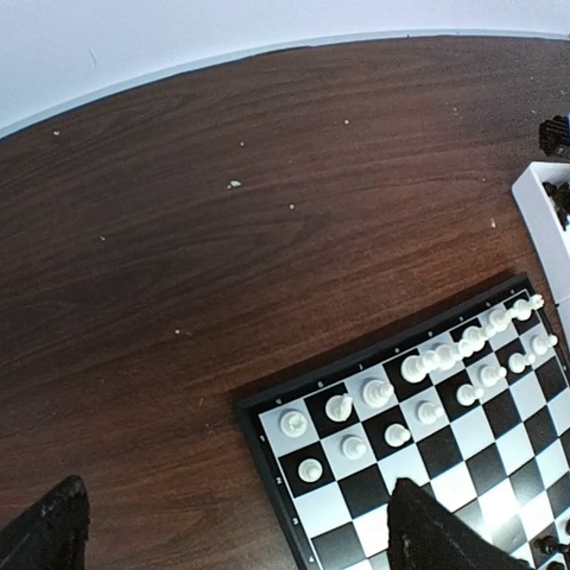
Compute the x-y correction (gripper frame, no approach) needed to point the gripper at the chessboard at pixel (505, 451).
8 inches right, then 5 inches down
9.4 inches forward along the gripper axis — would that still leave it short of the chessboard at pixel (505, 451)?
no
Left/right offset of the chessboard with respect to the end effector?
8 inches right
